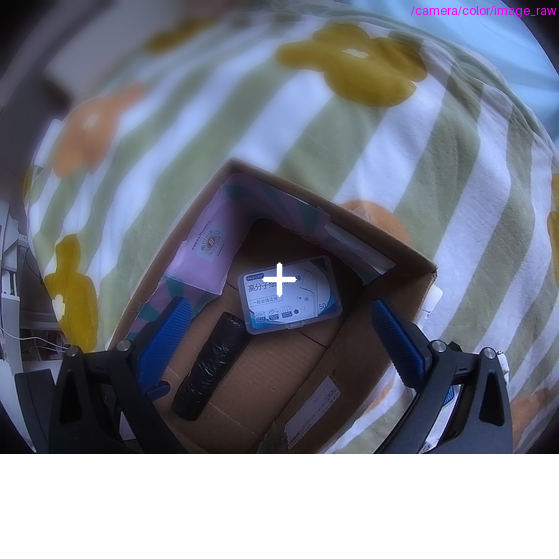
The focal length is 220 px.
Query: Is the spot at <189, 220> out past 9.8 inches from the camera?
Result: nope
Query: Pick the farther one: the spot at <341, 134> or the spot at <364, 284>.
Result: the spot at <341, 134>
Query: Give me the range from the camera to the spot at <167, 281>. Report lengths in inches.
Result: 5.1 inches
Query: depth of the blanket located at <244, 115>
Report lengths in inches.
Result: 8.8 inches
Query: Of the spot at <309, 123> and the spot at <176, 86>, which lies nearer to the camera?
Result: the spot at <309, 123>
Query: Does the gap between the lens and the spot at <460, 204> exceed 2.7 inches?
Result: yep
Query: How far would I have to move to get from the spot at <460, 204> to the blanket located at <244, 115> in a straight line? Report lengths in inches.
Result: 10.5 inches
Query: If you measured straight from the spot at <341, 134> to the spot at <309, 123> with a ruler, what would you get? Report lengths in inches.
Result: 1.4 inches
